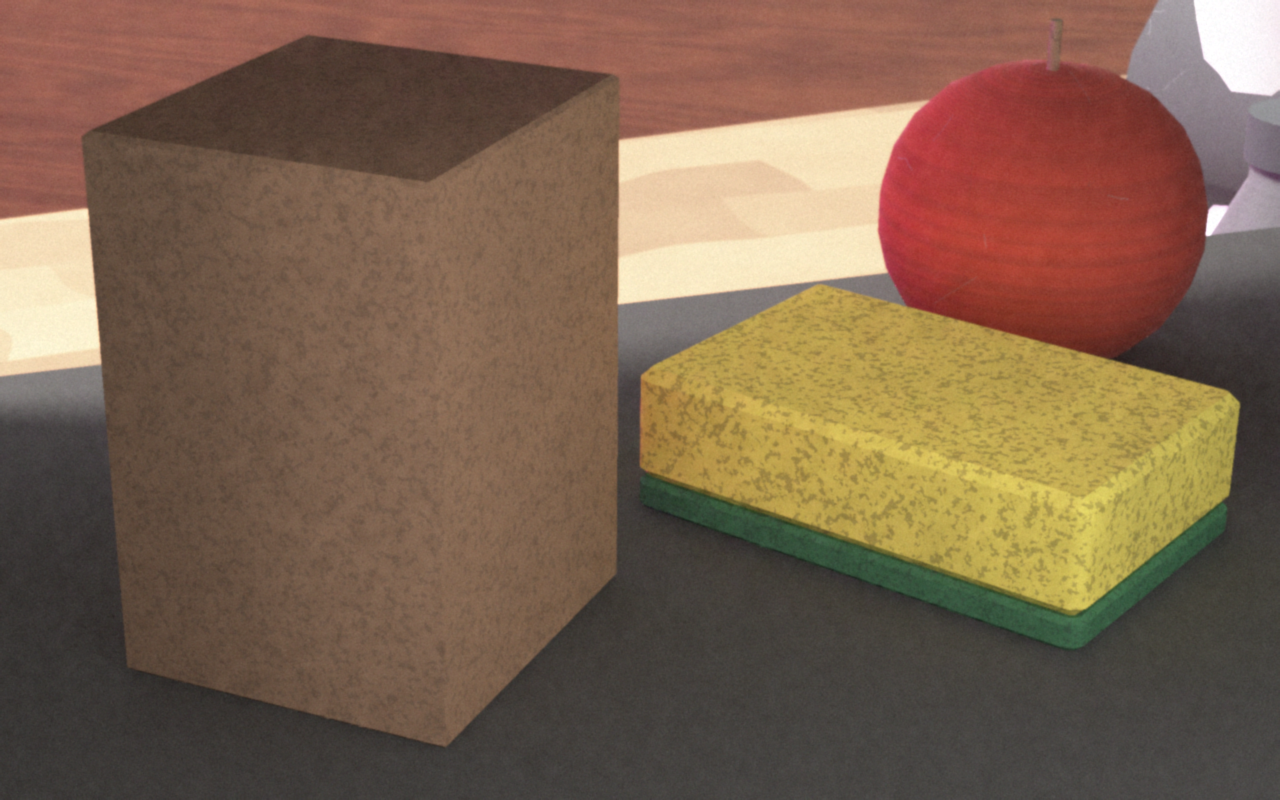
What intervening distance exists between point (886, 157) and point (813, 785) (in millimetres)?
878

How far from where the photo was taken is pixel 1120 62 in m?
3.122

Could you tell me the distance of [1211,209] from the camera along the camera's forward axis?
2.632 ft

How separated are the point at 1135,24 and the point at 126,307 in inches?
113.43

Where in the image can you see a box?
[360,374]

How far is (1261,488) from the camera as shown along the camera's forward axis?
443 mm

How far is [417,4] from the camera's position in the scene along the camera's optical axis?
11.020 ft

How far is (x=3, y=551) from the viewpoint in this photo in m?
0.415

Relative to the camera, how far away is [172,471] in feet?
1.173

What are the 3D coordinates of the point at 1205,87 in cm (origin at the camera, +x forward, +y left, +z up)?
(77.8, -18.5, 10.2)

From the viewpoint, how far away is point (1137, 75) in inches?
31.35

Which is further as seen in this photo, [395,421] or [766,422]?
[766,422]

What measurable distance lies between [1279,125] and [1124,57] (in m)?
2.562

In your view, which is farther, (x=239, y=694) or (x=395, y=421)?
(x=239, y=694)

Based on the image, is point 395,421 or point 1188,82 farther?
point 1188,82

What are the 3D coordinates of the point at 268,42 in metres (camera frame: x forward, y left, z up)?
(3.444, 0.539, 0.519)

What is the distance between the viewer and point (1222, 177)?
0.783m

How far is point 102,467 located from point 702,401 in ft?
0.384
